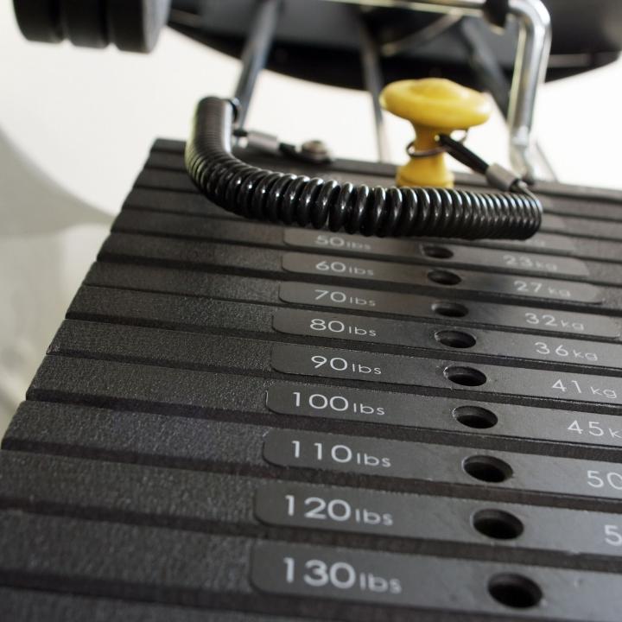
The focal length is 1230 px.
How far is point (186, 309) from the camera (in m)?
0.44
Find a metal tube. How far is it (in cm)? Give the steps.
Pixel: (373, 85)
Opposite edges: (359, 12), (385, 161)
Span in pixels = sqrt((385 - 359)^2 + (161 - 12)^2) = 151 px
Real span: about 10.0 cm
Distance = focal length * real span / span in pixels = 1230 * 10.0 / 151 = 81.5 cm
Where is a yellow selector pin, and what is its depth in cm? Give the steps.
Pixel: (433, 122)
Opposite edges: (421, 185), (441, 78)
Span in pixels = sqrt((441 - 421)^2 + (185 - 78)^2) = 109 px
Real span: about 4.5 cm
Distance = focal length * real span / span in pixels = 1230 * 4.5 / 109 = 50.8 cm
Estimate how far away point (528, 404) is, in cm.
41.3
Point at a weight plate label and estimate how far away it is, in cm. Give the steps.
Pixel: (441, 276)
Opposite edges: (282, 261), (601, 295)
Span in pixels = sqrt((601 - 282)^2 + (295 - 261)^2) = 321 px
Real span: about 12.5 cm
Distance = focal length * real span / span in pixels = 1230 * 12.5 / 321 = 47.9 cm
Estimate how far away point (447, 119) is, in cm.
50.7
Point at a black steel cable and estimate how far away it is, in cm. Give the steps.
Pixel: (344, 198)
Opposite edges: (186, 161), (533, 231)
Span in pixels = sqrt((533 - 186)^2 + (231 - 161)^2) = 354 px
Real span: about 13.6 cm
Distance = focal length * real span / span in pixels = 1230 * 13.6 / 354 = 47.3 cm
